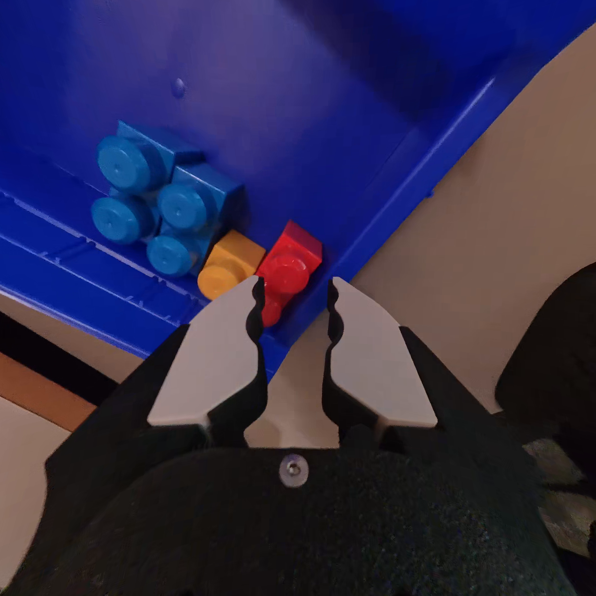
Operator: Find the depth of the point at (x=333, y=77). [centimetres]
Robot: I'd estimate 14.6 cm.
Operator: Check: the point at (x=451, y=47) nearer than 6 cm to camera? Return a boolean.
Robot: False
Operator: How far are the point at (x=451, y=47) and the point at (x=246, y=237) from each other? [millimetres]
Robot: That's roughly 157 mm.
